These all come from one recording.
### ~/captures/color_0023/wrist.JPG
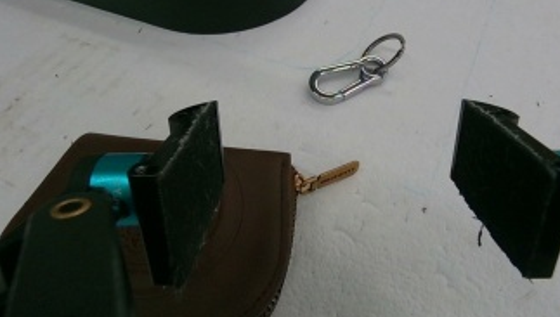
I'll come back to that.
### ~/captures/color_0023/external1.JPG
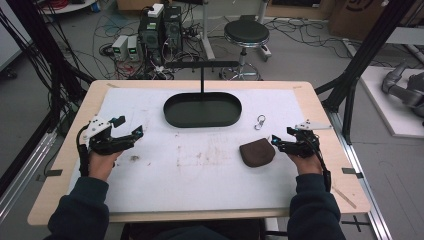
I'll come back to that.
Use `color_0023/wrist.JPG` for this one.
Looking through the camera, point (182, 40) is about twenty-five centimetres away.
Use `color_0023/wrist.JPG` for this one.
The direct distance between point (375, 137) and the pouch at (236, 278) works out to ten centimetres.
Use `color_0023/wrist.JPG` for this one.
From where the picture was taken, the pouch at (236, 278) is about fourteen centimetres away.
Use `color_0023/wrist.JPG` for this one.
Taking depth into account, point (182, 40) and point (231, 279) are seventeen centimetres apart.
